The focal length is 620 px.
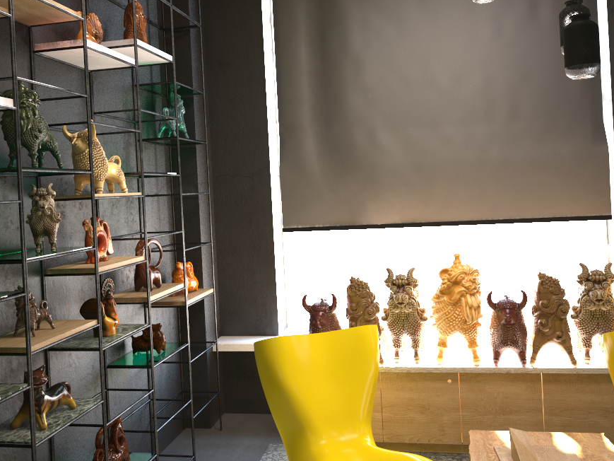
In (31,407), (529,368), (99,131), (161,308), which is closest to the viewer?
(31,407)

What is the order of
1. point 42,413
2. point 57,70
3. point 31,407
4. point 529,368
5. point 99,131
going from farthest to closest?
point 529,368 > point 99,131 > point 57,70 > point 42,413 > point 31,407

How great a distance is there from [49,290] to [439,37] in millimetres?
2907

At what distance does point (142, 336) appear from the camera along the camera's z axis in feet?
11.7

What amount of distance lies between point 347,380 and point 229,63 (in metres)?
2.46

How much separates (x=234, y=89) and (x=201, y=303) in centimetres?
154

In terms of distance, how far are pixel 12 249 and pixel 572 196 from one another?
10.9ft

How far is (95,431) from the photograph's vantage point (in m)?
3.24

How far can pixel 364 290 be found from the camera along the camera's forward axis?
3.72 metres

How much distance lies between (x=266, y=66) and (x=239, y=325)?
189 centimetres

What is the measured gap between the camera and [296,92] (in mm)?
4375

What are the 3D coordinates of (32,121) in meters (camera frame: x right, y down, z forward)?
(-1.07, -0.42, 2.39)

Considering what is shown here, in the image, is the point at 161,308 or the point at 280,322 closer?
the point at 161,308

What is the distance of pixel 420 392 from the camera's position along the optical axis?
375 cm

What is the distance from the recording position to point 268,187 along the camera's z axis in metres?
4.46

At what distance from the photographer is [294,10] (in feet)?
14.2

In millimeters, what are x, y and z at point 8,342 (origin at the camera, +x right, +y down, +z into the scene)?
(-1137, 425, 2404)

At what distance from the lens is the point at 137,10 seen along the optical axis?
3344mm

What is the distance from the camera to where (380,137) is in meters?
4.27

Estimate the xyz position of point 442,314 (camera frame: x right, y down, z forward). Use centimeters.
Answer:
(78, 48, 363)

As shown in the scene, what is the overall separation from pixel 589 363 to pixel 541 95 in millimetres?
1699

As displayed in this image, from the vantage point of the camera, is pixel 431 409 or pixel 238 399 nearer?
pixel 431 409
